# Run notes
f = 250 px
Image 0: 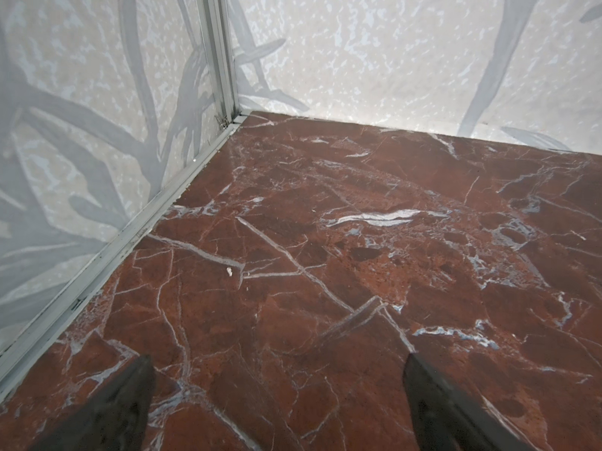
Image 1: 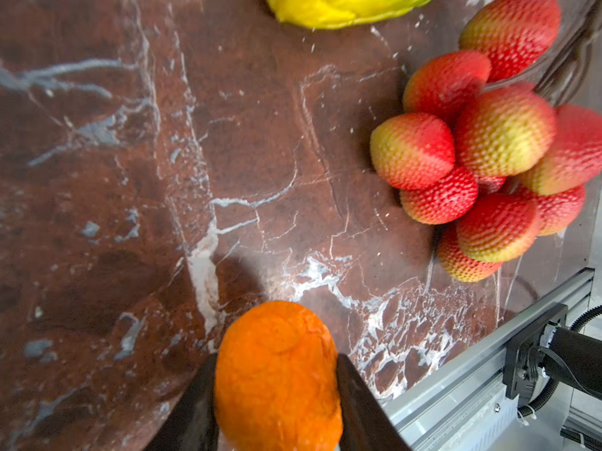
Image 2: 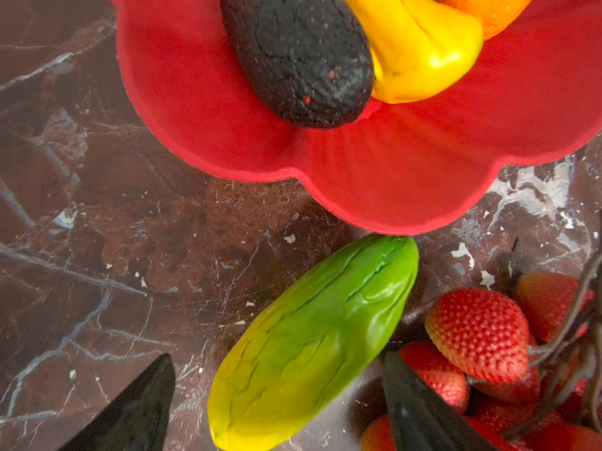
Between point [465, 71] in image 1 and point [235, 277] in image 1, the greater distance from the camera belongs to point [465, 71] in image 1.
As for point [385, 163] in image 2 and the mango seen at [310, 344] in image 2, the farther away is point [385, 163] in image 2.
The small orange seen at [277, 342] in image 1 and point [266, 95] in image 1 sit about 91 mm from each other.
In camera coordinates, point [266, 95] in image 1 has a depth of 108 mm.
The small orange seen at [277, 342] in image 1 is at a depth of 80 mm.
